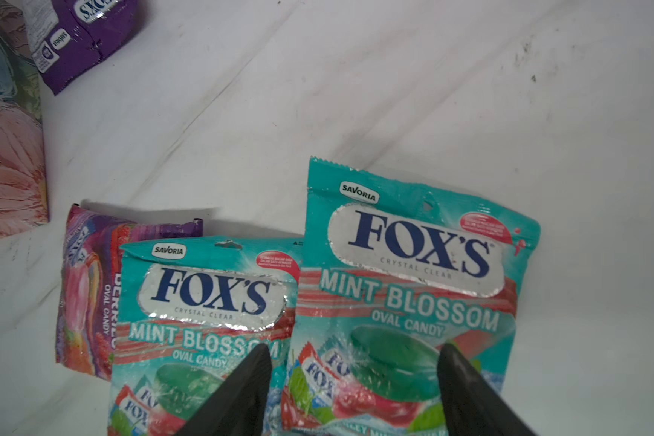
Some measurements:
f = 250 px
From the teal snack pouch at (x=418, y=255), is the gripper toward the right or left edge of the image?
left
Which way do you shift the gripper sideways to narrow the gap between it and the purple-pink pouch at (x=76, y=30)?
left
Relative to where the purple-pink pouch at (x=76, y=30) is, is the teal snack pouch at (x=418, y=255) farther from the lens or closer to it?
closer
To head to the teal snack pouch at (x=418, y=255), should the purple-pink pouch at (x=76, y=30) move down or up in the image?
down
